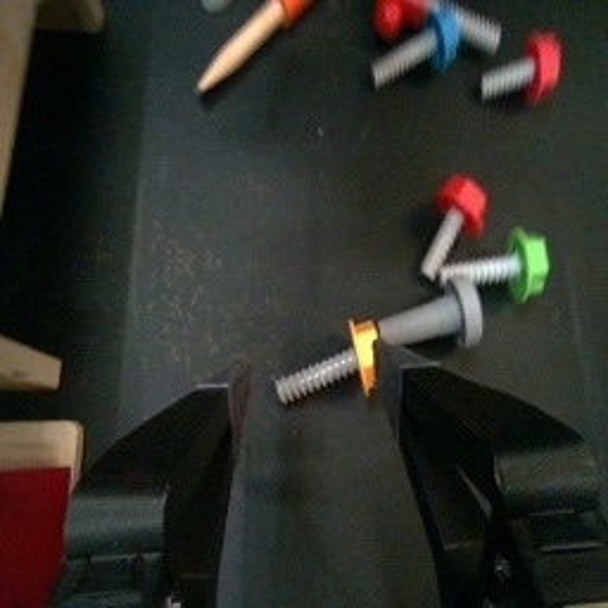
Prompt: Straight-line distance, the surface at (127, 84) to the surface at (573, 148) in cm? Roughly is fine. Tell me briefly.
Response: About 33 centimeters, straight-line.

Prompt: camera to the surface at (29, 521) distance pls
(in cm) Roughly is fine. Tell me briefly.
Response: I'd estimate 19 centimeters.

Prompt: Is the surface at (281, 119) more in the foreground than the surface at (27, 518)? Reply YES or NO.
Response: NO

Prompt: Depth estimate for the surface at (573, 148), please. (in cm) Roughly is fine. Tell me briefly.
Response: Maybe 28 centimeters.

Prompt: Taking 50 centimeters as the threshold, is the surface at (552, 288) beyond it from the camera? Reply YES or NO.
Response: NO

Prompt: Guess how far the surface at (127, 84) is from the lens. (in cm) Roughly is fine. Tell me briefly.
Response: Around 26 centimeters.

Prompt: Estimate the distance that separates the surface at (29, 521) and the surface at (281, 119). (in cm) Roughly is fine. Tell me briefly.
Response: About 23 centimeters apart.

